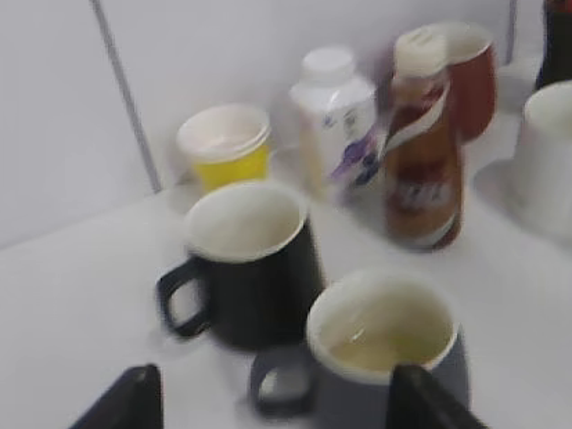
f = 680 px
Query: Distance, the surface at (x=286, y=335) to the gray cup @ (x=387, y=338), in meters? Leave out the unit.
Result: 0.073
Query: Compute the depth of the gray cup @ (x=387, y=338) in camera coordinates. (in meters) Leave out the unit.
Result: 0.406
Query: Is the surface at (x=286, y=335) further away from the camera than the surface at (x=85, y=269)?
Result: No.
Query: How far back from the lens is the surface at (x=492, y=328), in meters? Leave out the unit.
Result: 0.452
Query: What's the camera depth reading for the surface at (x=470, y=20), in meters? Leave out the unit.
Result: 0.694
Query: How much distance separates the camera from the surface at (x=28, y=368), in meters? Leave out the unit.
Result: 0.469
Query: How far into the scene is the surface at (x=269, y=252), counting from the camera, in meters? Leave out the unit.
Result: 0.411
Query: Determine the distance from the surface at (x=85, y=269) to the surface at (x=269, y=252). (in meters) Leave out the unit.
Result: 0.209
